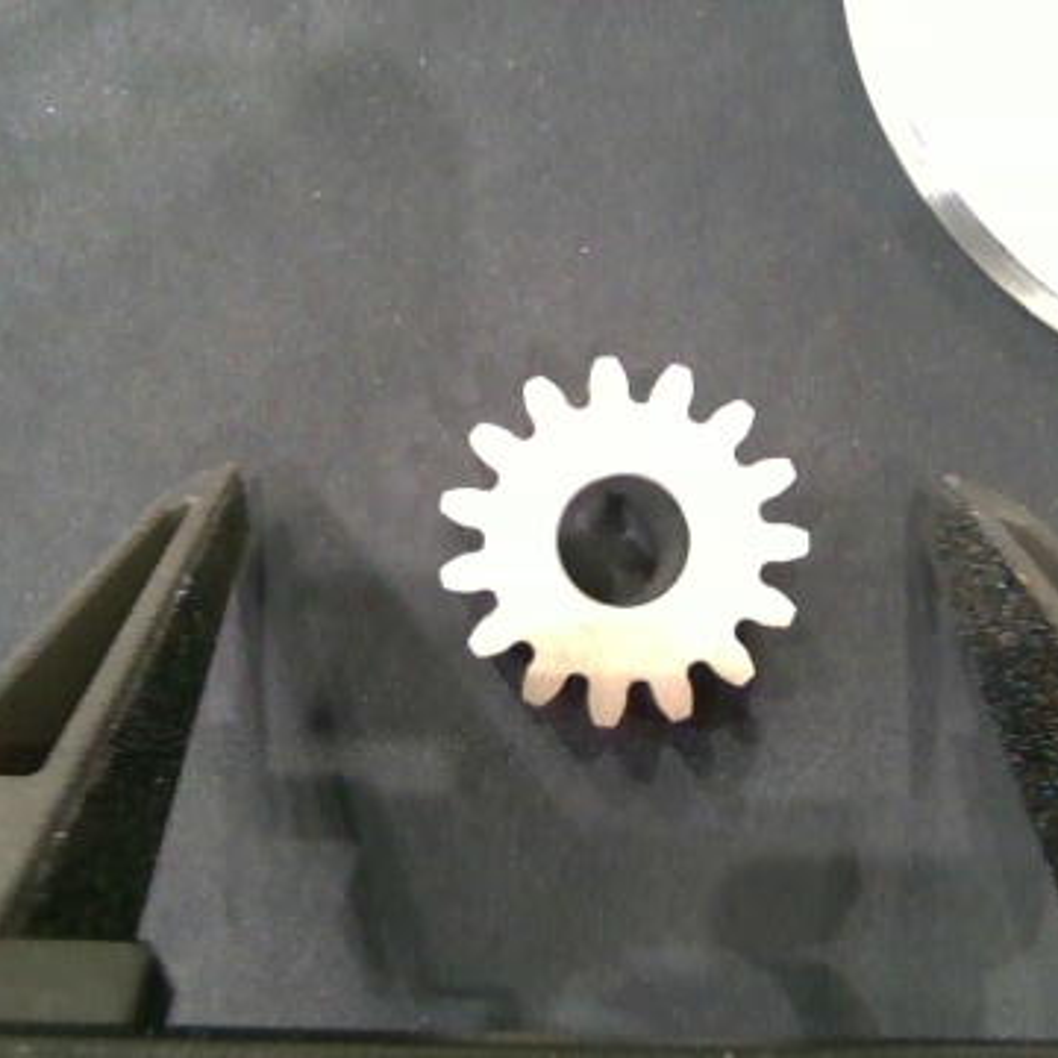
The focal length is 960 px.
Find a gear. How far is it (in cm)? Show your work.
Location: (630, 645)
Edge pixels: (624, 371), (624, 709)
Span in pixels = 709 - 371 = 338 px
Physical span ≈ 3.8 cm
Depth = focal length * physical span / span in pixels = 960 * 3.8 / 338 = 10.8 cm
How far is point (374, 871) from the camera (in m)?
0.13
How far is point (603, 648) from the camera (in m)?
0.11
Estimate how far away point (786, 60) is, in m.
0.14
